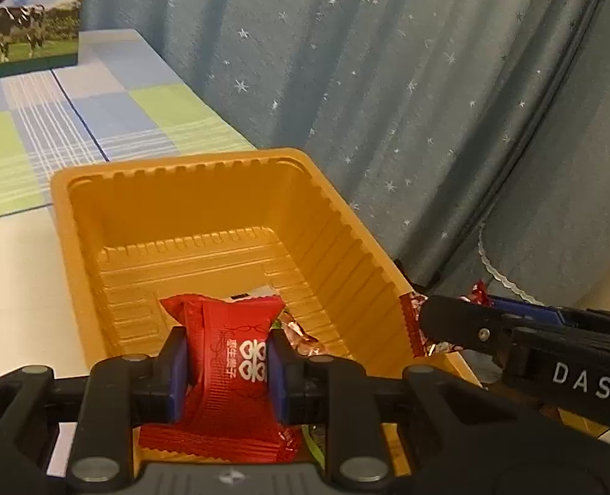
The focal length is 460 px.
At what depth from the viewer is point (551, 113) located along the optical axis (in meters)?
1.066

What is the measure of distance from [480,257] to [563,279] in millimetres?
253

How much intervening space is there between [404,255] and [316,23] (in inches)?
36.01

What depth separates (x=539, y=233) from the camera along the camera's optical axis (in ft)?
3.501

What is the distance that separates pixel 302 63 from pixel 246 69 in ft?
0.430

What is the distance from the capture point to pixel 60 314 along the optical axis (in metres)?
0.288

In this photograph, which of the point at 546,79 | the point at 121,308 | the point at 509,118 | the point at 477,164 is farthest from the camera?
the point at 477,164

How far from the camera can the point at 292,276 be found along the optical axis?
38.6cm

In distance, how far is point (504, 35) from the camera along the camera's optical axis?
0.888 meters

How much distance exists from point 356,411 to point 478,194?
132.7 centimetres

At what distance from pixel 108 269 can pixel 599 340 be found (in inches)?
12.54

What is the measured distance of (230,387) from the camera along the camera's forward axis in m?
0.134

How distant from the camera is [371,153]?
1.157 meters

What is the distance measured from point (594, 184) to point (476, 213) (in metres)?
0.462

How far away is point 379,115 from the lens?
1090 millimetres

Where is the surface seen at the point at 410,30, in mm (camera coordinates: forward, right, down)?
(944, 255, -483)

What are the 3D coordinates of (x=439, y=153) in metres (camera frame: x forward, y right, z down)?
(1.101, 0.340, -0.230)

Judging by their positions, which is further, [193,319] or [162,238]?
[162,238]

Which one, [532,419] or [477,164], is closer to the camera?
[532,419]

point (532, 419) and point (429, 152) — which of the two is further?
point (429, 152)

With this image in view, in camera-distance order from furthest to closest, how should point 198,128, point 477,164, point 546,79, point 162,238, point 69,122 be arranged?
point 477,164
point 546,79
point 198,128
point 69,122
point 162,238

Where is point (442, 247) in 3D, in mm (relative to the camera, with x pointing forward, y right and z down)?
(1441, 447, 3)

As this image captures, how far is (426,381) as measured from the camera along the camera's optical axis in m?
0.096
